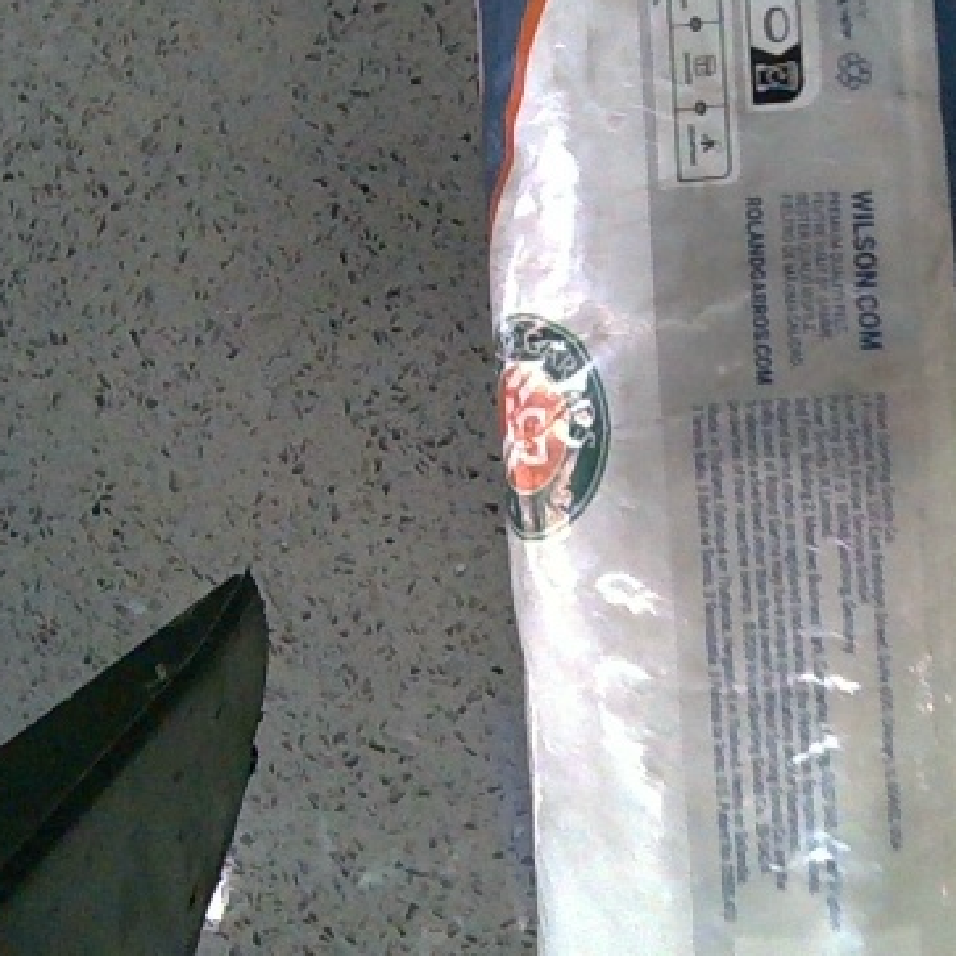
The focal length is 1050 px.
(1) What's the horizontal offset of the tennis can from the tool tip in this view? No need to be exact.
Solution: 1 centimeter to the right
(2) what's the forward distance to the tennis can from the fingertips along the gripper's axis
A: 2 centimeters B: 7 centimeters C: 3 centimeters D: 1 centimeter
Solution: C: 3 centimeters
